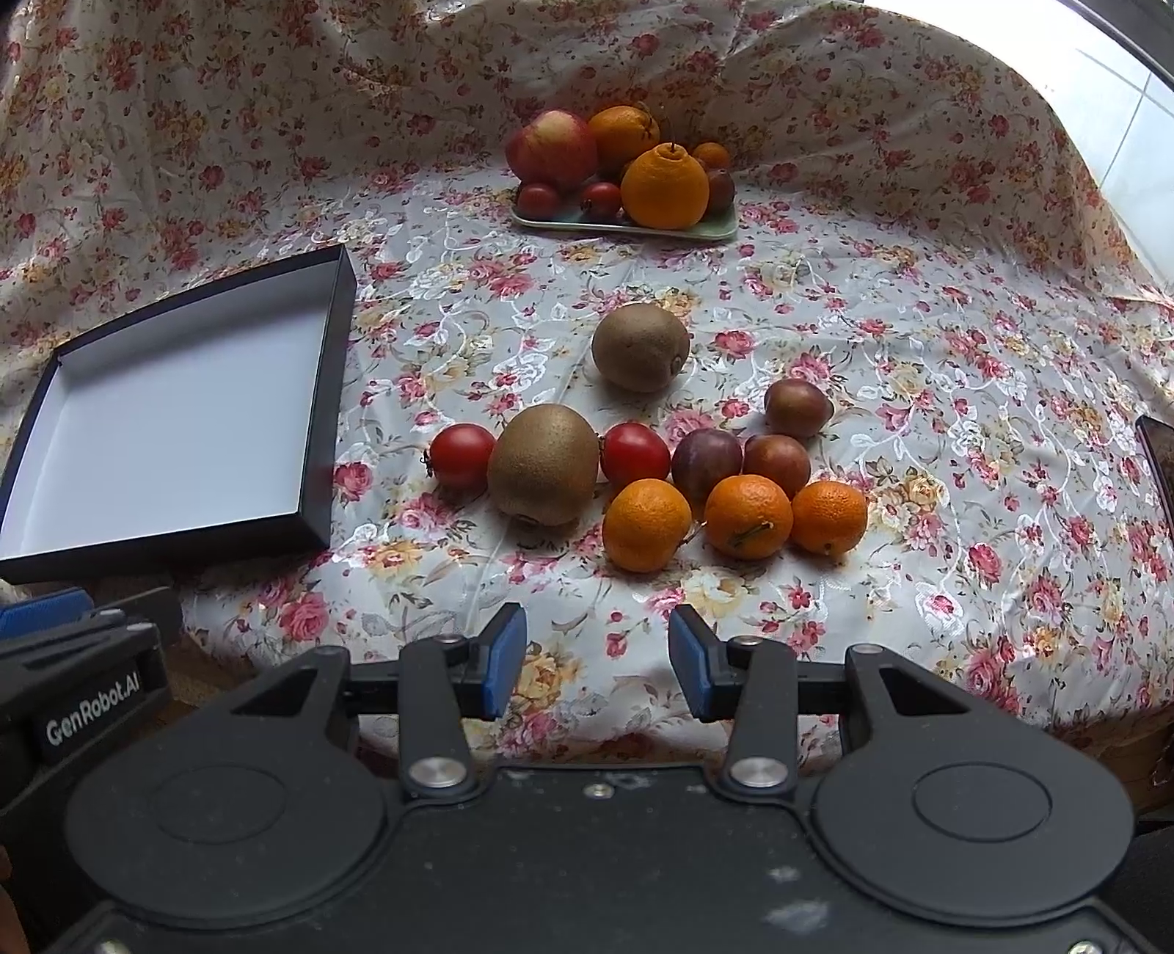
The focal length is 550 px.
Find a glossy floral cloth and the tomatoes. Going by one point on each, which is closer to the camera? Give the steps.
Glossy floral cloth: pixel (918, 353), depth ≈ 34.0 cm
Tomatoes: pixel (463, 456), depth ≈ 26.3 cm
Comparison: 26.3 < 34.0
Closer to the camera: tomatoes
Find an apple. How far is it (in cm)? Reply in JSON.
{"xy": [551, 151], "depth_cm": 37.3}
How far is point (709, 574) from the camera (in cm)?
24.5
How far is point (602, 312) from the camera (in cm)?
34.8
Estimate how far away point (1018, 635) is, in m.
0.24
